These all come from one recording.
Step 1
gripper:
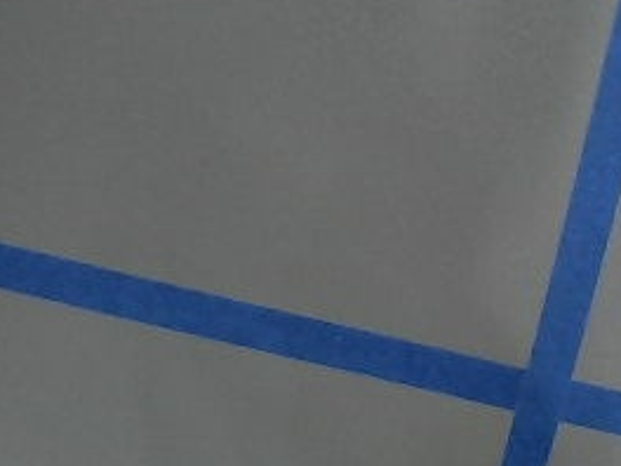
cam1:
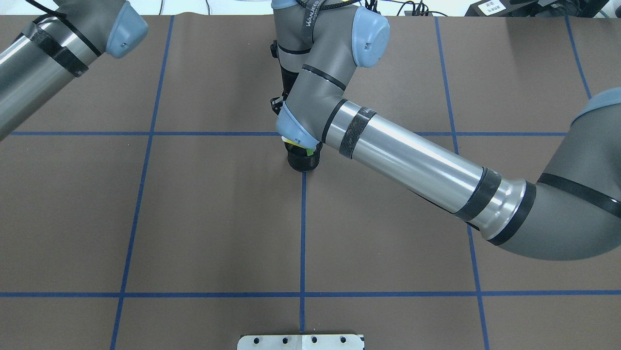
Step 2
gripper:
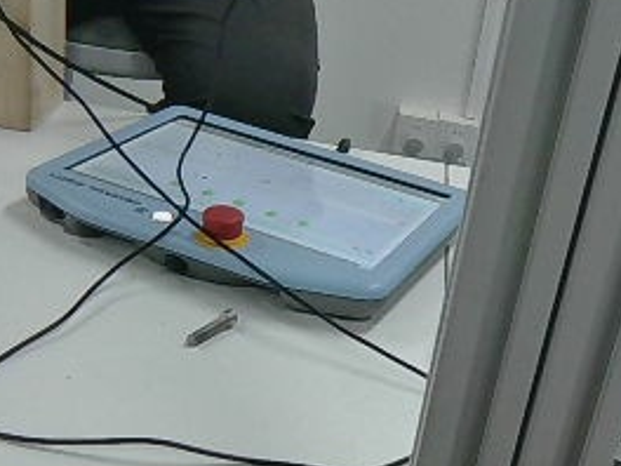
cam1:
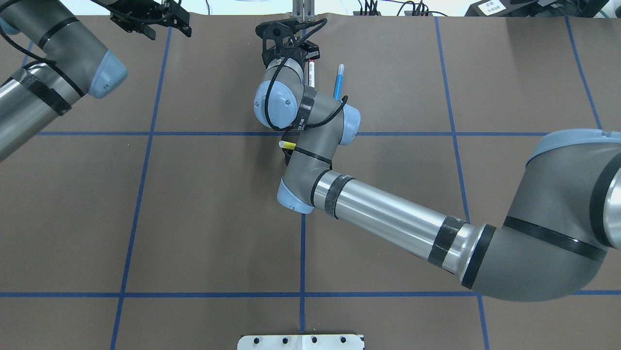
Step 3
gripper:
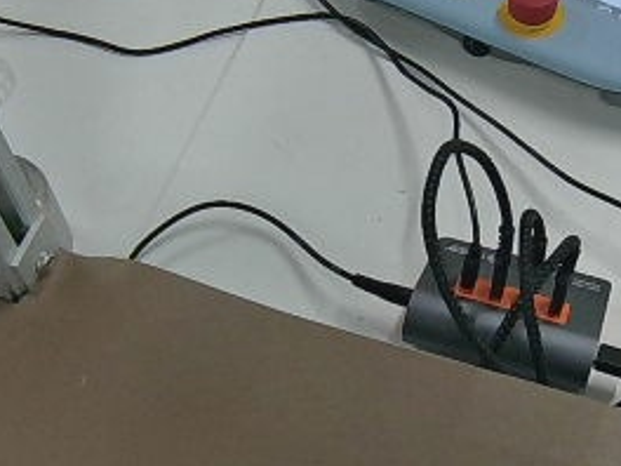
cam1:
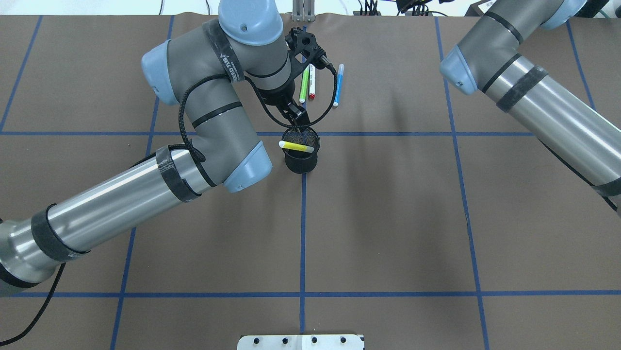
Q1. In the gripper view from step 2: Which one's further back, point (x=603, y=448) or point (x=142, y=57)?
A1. point (x=142, y=57)

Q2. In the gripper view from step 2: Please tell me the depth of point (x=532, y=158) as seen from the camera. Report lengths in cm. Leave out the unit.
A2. 29.2

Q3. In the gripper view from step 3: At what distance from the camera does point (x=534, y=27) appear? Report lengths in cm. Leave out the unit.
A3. 61.4

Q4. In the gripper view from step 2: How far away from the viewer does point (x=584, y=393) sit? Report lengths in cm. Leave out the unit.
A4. 32.3

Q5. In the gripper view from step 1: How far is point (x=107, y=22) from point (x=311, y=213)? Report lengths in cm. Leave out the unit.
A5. 5.6

